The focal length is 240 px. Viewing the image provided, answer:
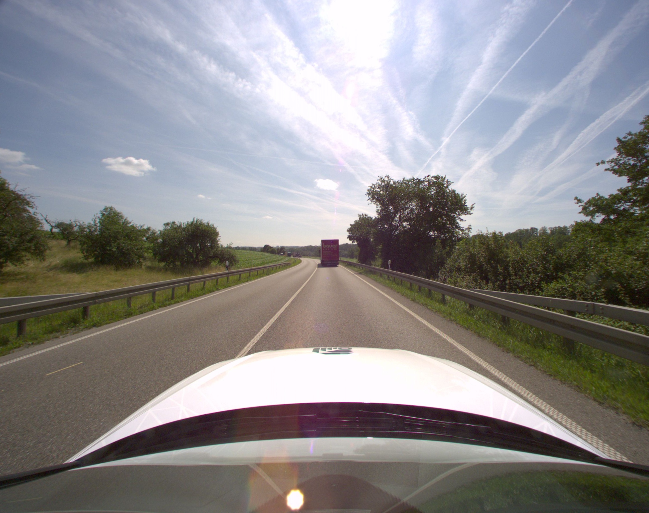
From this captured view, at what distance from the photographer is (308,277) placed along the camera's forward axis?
1776cm

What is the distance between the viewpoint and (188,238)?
1228 inches

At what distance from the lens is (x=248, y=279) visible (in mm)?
16754

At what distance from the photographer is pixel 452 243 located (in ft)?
67.9

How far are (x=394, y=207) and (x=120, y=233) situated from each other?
30168mm

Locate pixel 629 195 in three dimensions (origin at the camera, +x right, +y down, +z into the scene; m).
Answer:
(27.45, -5.37, 22.16)

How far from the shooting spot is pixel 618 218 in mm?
23299

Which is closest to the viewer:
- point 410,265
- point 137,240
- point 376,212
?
point 410,265

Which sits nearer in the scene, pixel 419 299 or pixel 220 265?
pixel 419 299

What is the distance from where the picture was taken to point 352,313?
642 centimetres

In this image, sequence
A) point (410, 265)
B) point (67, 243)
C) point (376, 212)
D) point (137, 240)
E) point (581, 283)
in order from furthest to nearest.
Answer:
point (67, 243) → point (137, 240) → point (376, 212) → point (410, 265) → point (581, 283)

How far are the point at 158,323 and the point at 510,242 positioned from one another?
13.5 m

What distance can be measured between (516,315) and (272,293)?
8448 millimetres

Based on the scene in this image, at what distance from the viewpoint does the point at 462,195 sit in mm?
20403

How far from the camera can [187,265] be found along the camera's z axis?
30.9 meters

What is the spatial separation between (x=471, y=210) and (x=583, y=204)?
41.0 feet

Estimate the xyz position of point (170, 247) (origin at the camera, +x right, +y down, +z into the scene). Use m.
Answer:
(-19.45, -0.95, 29.82)

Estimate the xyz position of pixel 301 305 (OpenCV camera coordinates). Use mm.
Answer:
(-848, 1547, 7488)

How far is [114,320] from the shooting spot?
6.14 metres

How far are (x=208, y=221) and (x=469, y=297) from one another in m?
37.0

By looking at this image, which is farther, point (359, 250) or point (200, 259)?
point (359, 250)

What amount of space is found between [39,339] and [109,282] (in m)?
21.9
